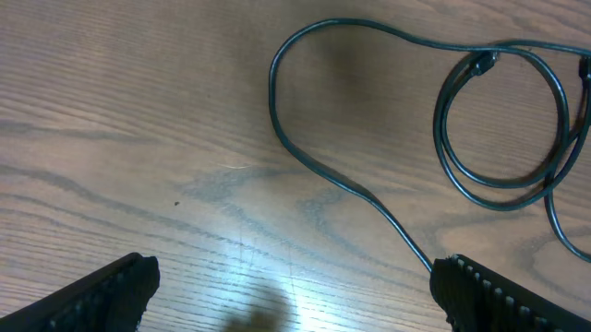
The coil seen at x=503, y=121 appears at a camera distance of 29.0 cm.
The surface at x=232, y=62 appears at a camera distance of 28.7 cm.
The surface at x=429, y=205 appears at a camera distance of 28.2 cm.
The surface at x=542, y=130 appears at a camera distance of 29.0 cm.
The surface at x=489, y=239 appears at a camera distance of 28.1 cm.
The surface at x=227, y=21 appears at a camera distance of 29.0 cm.
